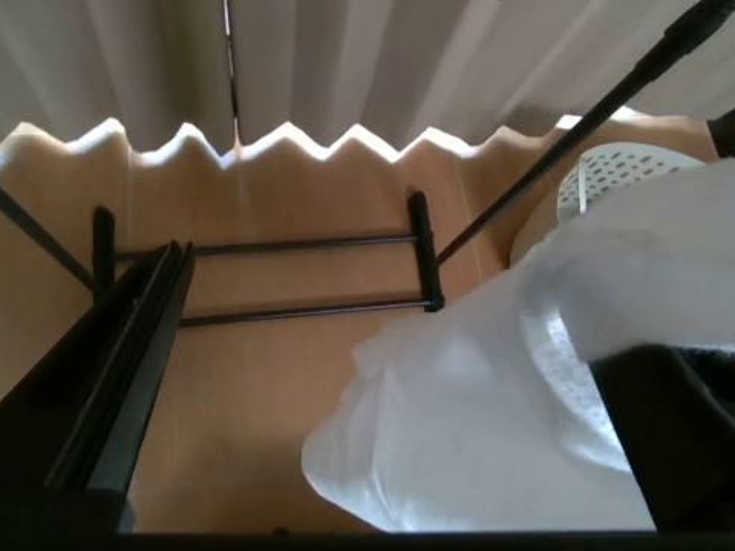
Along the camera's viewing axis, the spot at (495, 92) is 47.2in out.
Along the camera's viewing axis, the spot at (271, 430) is 41.5in out.
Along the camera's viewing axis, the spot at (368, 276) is 47.4in out.
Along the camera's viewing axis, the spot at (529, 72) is 45.6in out.
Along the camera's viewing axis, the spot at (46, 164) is 44.2in out.
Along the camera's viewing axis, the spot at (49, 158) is 44.4in out.
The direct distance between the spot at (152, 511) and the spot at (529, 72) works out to 48.8in.
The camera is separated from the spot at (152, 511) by 37.7in.
